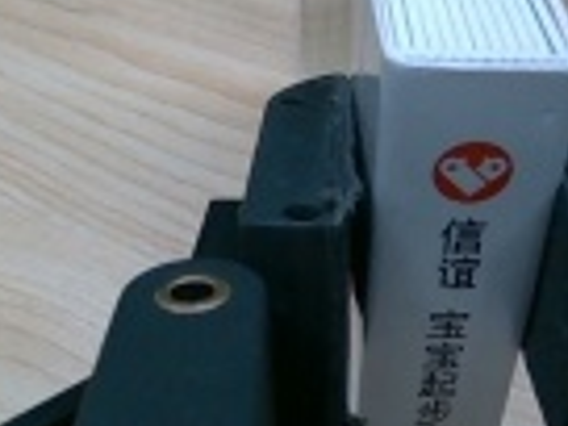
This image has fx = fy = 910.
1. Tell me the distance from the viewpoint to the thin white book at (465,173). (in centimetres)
~7.6 centimetres
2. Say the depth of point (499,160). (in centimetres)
~7.5 centimetres
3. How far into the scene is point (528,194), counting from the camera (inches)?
~3.0 inches
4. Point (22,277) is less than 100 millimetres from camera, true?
no
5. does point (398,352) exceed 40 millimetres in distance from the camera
yes
